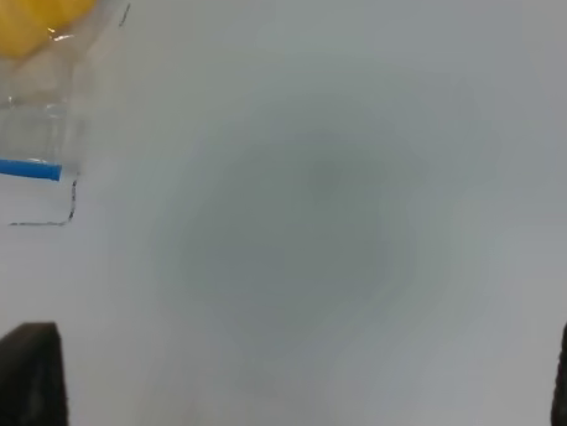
(1) Does the point at [560, 255] or the point at [151, 425] sit farther from the camera? Format: JSON
Solution: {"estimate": "point at [560, 255]"}
(2) Is distance camera to the point at [385, 320] smaller than 13 inches? Format: JSON
Solution: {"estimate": false}
(3) 40 inches — is the point at [478, 196] closer than that to the camera? Format: JSON
Solution: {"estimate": true}
(4) Distance of the point at [440, 425] from the lens in inches? Format: JSON
Solution: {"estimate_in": 14.6}
